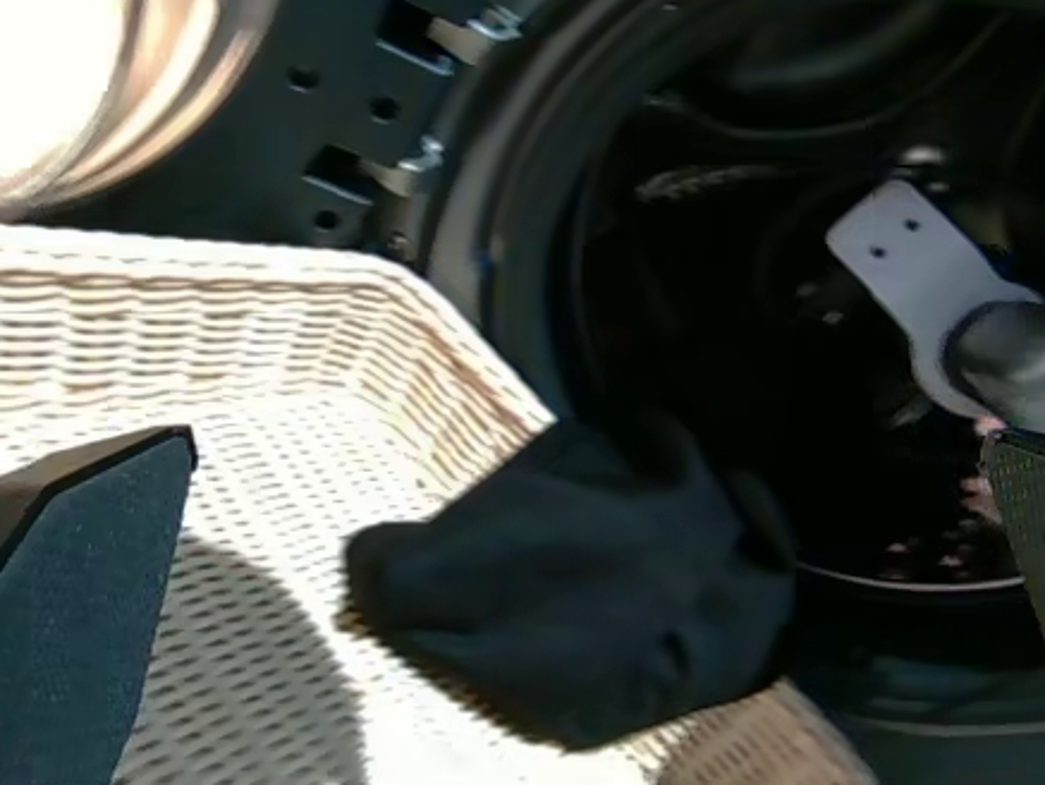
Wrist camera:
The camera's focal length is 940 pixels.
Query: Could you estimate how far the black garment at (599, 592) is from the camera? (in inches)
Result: 13.7 inches
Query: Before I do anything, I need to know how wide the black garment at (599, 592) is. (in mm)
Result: 117 millimeters
